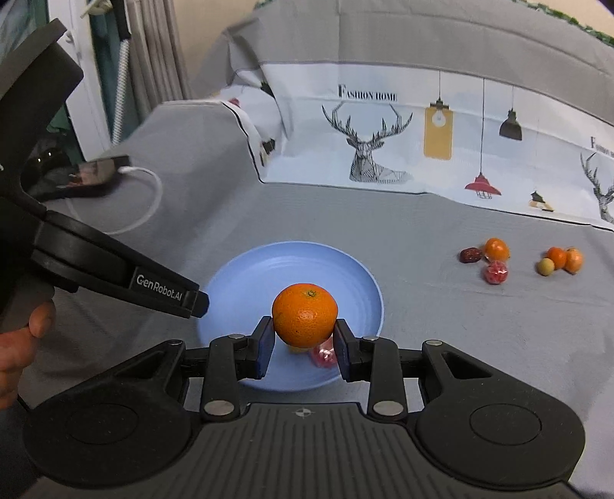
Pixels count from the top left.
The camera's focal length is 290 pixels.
From the viewpoint of this photo, the surface at <290, 333> is five inches away.
Compared with the surface at <280, 368>, the surface at <425, 188> is farther from the lens by nine inches.
The depth of the surface at <165, 86> is thirty inches.
When the surface at <248, 213> and the surface at <548, 280> are compared by camera distance, the farther is the surface at <248, 213>.
The surface at <280, 368> and the surface at <125, 351> are eight inches apart.
Relative to the camera, the surface at <125, 351> sits at a depth of eleven inches.
